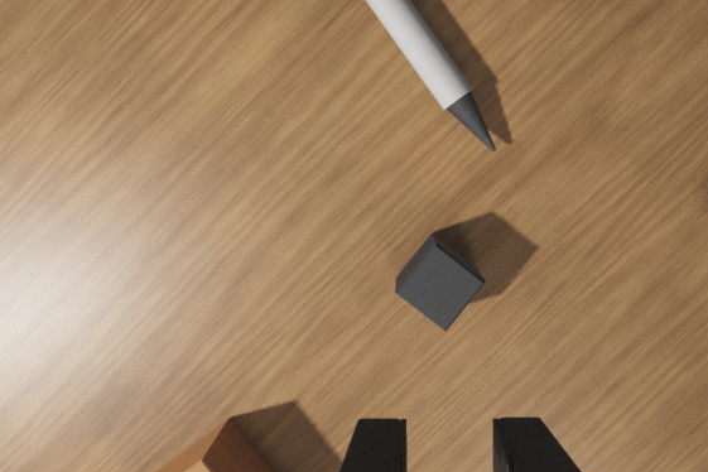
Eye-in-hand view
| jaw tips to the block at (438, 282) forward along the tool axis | 9.3cm. |
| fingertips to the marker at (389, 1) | 1.6cm left / 13.6cm up / 9.6cm forward. |
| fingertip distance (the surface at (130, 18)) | 21.9cm. |
